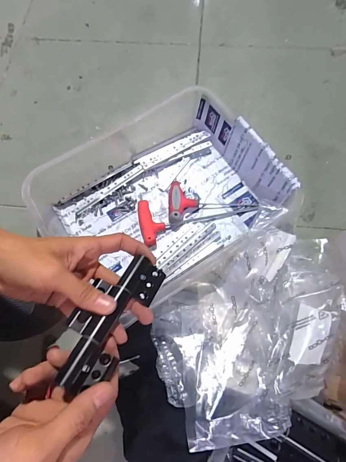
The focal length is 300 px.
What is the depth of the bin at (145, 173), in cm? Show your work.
Edges: (42, 235), (250, 125)
True span ≈ 36.8 cm
Apparent span = sqrt((250 - 42)^2 + (235 - 125)^2) = 235 px
Distance = focal length * true span / apparent span = 300 * 36.8 / 235 = 47.0 cm
